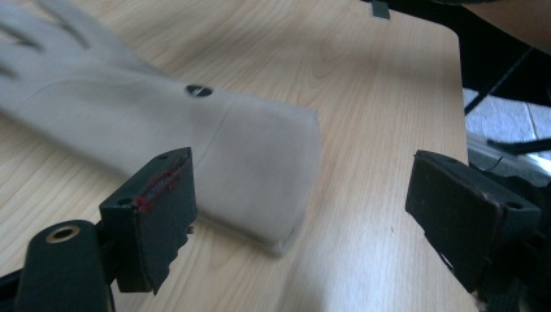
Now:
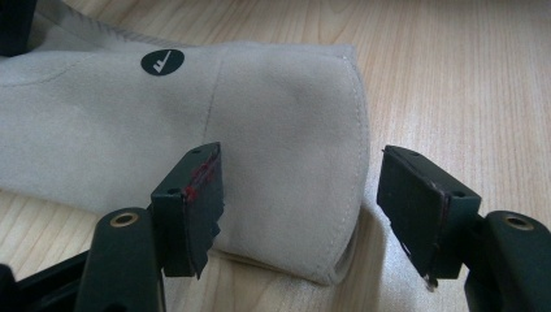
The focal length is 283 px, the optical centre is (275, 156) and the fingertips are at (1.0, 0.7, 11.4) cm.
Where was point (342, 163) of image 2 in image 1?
[302, 168]
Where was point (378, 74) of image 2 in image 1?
[334, 130]
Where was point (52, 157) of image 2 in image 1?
[109, 134]
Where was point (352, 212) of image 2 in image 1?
[304, 201]
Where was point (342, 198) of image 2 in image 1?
[299, 192]
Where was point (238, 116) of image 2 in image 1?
[235, 134]
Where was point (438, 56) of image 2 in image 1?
[377, 125]
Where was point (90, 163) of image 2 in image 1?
[134, 142]
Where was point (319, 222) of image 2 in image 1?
[282, 204]
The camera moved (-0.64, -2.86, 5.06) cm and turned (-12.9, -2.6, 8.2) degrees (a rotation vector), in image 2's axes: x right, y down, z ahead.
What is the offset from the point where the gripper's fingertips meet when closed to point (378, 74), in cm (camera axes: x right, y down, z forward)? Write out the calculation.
Match in image 1: (334, 130)
Lens distortion: small
Without the rotation = (334, 130) rotated by (12.9, 2.6, -8.2) degrees = (342, 53)
Shift in x = 342 − 378 = -36 px
Pixels from centre = 342 − 275 = 67 px
Depth = (focal length × move right − pixels from centre × move ahead) / shift = (283 × (-0.64) − 67 × 5.06) / (-36) = (-181.12 − 339.02) / (-36) = -520.14 / (-36) = 14.4 cm
Right of the camera = (x − centre x) × depth / focal length = (378 − 275) × 14.4 / 283 = 5.2 cm
Down from the camera = (y − centre y) × depth / focal length = (74 − 156) × 14.4 / 283 = -4.2 cm
Offset = (right, down, depth) − fingertips = (5.2, -4.2, 14.4) − (1.0, 0.7, 11.4) = (4.2, -4.9, 3.0) cm
If I closed now, would that point be between the fingertips? no
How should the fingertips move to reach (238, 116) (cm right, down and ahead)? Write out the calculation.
Match in image 1: (235, 134)
Lens distortion: small
Without the rotation = (235, 134) rotated by (12.9, 2.6, -8.2) degrees = (239, 74)
Shift in y = 74 − 116 = -42 px
Pixels from centre = 74 − 156 = -82 px
Depth = (focal length × move down − pixels from centre × move ahead) / shift = (283 × (-2.86) − (-82) × 5.06) / (-42) = (-809.38 − (-414.92)) / (-42) = -394.46 / (-42) = 9.4 cm
Right of the camera = (x − centre x) × depth / focal length = (238 − 275) × 9.4 / 283 = -1.2 cm
Down from the camera = (y − centre y) × depth / focal length = (116 − 156) × 9.4 / 283 = -1.3 cm
Offset = (right, down, depth) − fingertips = (-1.2, -1.3, 9.4) − (1.0, 0.7, 11.4) = (-2.2, -2.0, -2.0) cm
If I closed now, would that point be between the fingertips? no
